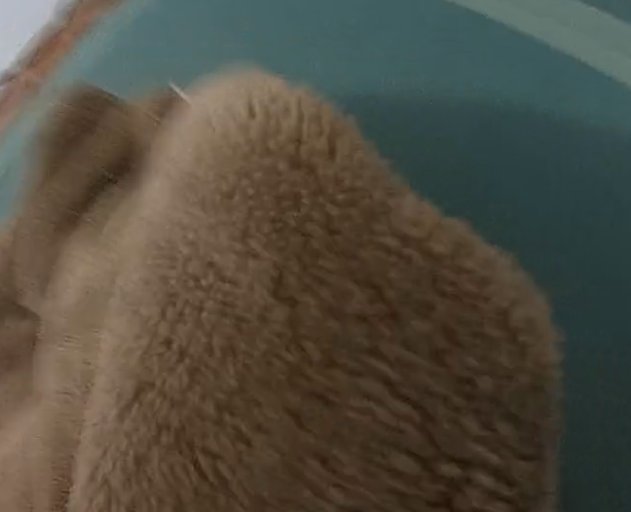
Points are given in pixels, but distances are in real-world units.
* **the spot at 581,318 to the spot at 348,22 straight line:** 6.9 inches
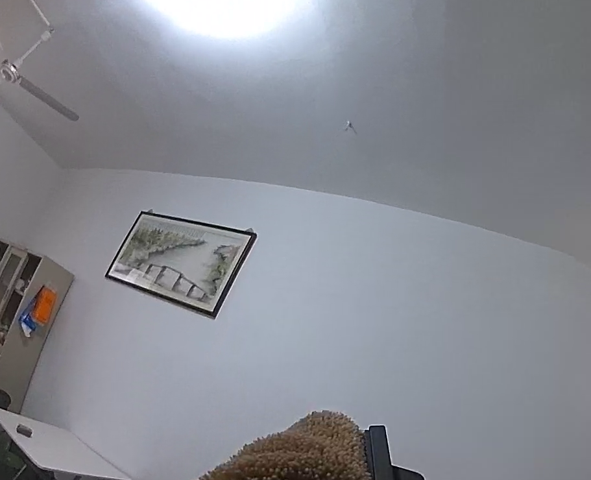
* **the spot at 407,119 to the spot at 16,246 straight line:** 140.9 inches
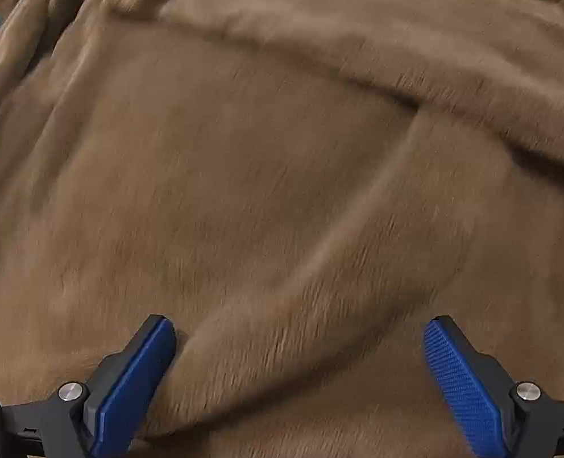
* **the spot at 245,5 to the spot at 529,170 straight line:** 8.3 inches
